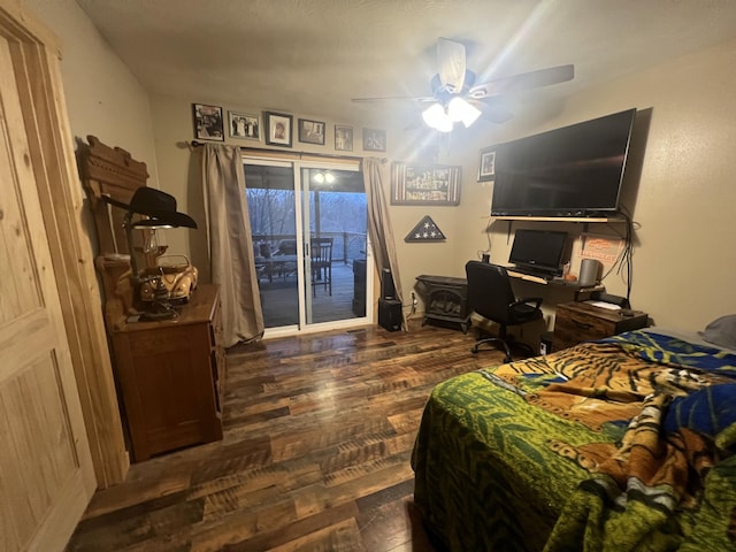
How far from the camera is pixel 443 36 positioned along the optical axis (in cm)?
180

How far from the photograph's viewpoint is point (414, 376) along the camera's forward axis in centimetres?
265

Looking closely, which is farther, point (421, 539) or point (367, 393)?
point (367, 393)

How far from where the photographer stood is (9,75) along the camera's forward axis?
1126 millimetres

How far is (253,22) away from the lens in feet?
5.62

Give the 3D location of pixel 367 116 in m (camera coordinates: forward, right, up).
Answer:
(3.25, -0.01, 1.74)

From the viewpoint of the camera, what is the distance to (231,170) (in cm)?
296

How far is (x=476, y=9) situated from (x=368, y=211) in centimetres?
216

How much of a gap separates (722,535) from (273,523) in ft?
4.99

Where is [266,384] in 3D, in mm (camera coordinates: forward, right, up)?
(2496, -853, -911)

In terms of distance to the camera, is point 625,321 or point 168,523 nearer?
point 168,523

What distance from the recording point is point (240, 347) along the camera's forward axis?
319cm

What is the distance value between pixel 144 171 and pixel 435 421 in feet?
8.44

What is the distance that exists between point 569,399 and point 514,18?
196 cm

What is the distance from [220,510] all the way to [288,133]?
10.3ft

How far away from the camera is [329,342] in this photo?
11.1 feet

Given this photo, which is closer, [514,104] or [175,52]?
[175,52]

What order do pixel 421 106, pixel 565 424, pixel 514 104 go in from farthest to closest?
pixel 514 104
pixel 421 106
pixel 565 424

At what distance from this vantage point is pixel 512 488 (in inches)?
35.4

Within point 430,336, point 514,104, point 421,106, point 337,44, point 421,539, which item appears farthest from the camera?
point 430,336

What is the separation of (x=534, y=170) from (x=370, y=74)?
174 cm

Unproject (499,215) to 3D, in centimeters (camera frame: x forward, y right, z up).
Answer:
(325, 144, 66)

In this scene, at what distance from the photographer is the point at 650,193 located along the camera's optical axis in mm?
2225
